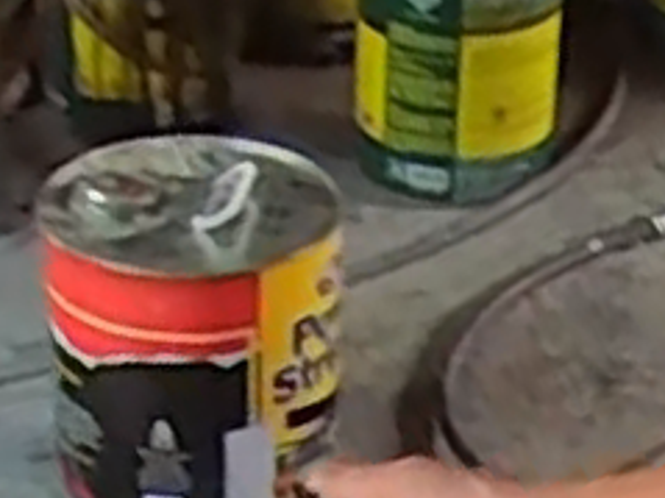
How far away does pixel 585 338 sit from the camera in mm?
1251

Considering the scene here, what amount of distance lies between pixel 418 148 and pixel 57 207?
499mm

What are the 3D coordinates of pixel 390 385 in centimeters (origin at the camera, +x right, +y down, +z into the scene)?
(4.1, 9.7, 123.7)

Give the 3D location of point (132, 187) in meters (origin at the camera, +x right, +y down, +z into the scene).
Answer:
(-0.110, -0.034, 0.995)

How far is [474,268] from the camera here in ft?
4.436

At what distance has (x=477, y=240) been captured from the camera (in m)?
1.396

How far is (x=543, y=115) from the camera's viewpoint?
4.890 ft

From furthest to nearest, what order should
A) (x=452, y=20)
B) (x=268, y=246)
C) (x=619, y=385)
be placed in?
1. (x=452, y=20)
2. (x=619, y=385)
3. (x=268, y=246)

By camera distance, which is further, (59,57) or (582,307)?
(59,57)

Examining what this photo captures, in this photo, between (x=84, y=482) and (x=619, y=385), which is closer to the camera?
(x=84, y=482)

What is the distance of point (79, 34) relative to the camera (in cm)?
144.7

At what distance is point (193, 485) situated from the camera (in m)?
0.986

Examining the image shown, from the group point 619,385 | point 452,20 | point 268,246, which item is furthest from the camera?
point 452,20

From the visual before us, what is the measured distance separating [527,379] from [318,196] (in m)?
0.272

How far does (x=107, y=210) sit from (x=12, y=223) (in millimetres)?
424

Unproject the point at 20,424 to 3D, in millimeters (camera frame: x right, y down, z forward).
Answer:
(-202, 115, 1171)

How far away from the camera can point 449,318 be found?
1.272 m

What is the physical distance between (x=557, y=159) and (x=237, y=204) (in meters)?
0.575

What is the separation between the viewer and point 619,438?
1.168 m

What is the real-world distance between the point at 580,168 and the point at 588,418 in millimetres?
361

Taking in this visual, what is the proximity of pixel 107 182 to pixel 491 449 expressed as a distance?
329 mm

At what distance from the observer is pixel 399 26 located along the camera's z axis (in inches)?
54.58
